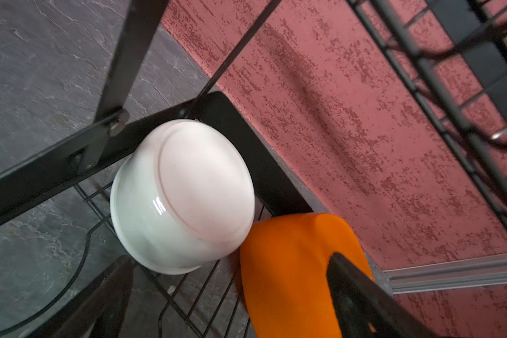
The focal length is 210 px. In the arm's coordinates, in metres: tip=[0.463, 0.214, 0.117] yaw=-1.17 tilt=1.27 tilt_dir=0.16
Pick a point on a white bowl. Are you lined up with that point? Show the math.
White bowl: pixel (182, 197)
Going straight down, the gripper lands at: (140, 297)
Error right in the image ≈ -0.013 m, after correcting for the viewing angle (in raw pixels, the point is right of the landing spot)
Error up in the image ≈ 0.040 m
Image right, in the arm's axes = (cos(yaw), sin(yaw)) = (cos(-1.17), sin(-1.17)) = (0.390, -0.921)
Image up, in the arm's axes = (-sin(yaw), cos(yaw)) = (0.921, 0.390)
Move = error right · image right + error up · image up = -0.013 · (0.390, -0.921) + 0.040 · (0.921, 0.390) = (0.032, 0.028) m
New position = tip + move = (0.463, 0.214) + (0.032, 0.028) = (0.495, 0.242) m
Length of the move = √(0.032² + 0.028²) = 0.043 m
Lined up (within 0.02 m)? 0.043 ≥ 0.02, so no
